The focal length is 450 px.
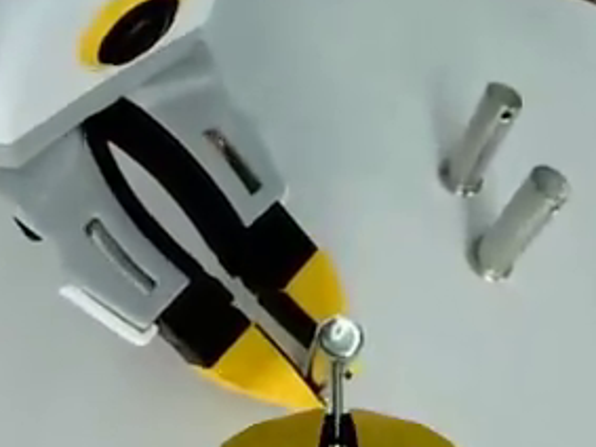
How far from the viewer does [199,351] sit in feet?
0.414

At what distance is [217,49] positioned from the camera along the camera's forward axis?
0.962 feet

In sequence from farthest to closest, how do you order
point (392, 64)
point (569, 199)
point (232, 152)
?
point (392, 64)
point (569, 199)
point (232, 152)

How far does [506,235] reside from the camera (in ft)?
0.606

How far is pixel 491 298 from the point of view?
20.2cm

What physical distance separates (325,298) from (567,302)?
0.470ft

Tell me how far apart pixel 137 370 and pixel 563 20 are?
0.511 metres

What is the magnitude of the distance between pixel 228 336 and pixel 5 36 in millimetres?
101

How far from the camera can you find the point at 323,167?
0.239 meters

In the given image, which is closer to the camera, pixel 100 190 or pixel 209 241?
pixel 100 190

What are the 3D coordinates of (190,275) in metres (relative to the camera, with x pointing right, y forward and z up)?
(-0.032, 0.130, -0.015)

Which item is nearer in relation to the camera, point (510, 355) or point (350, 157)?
point (510, 355)

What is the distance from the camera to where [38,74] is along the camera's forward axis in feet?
0.253

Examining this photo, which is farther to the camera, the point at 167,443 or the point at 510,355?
the point at 510,355

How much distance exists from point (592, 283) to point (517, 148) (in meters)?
0.101

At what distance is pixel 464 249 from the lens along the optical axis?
216 millimetres

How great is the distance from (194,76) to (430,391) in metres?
0.154

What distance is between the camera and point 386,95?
27.8 cm

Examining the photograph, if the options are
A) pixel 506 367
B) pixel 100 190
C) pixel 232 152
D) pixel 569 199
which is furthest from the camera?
pixel 569 199

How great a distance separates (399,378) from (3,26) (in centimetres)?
18.1

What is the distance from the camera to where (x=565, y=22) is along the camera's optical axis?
0.392 m

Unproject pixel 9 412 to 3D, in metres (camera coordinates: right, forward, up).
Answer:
(-0.124, 0.151, -0.081)

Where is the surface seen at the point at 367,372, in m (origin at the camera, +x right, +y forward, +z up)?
(0.029, 0.179, -0.062)
